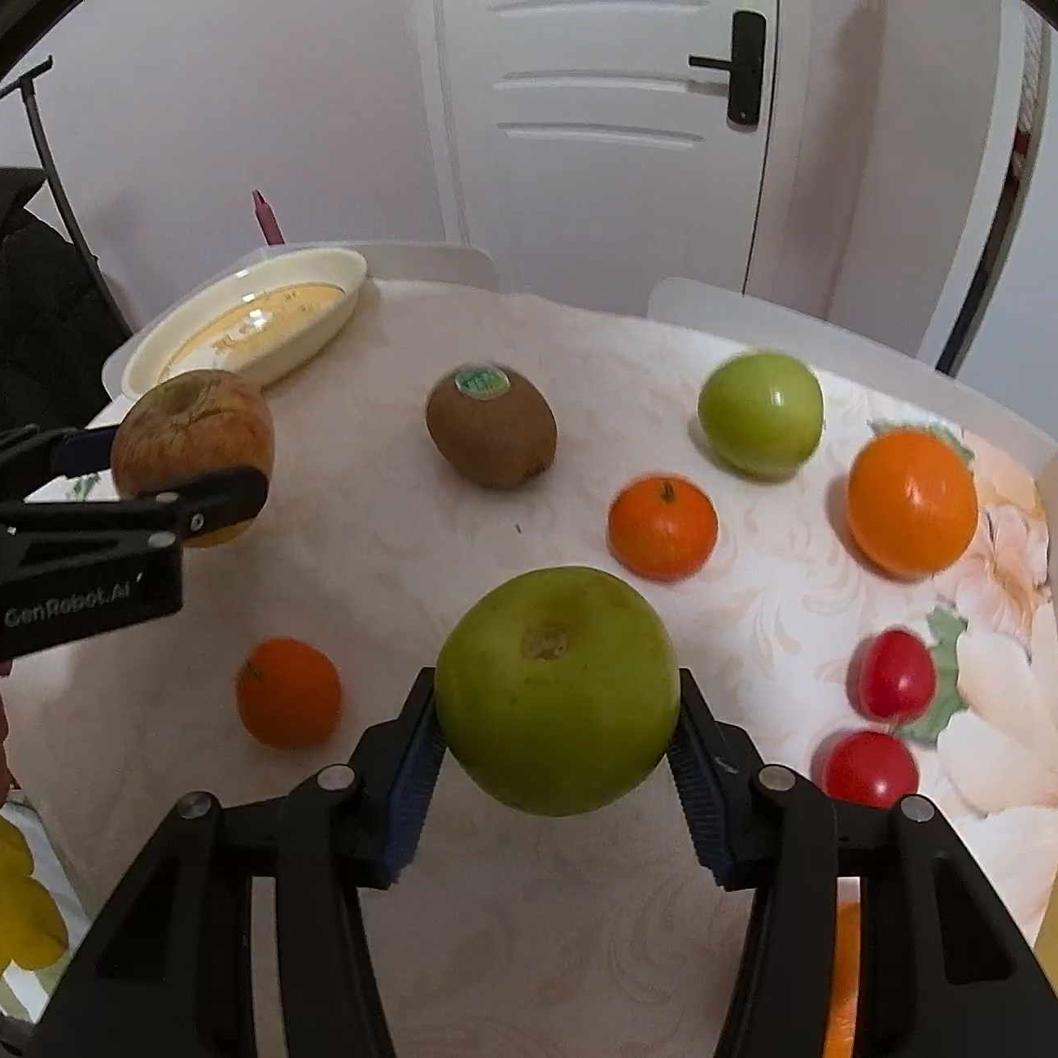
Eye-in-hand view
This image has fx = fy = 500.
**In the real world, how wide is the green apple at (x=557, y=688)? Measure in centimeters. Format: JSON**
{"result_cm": 4.7}

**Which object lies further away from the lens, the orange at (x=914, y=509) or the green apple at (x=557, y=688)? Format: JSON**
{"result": "orange"}

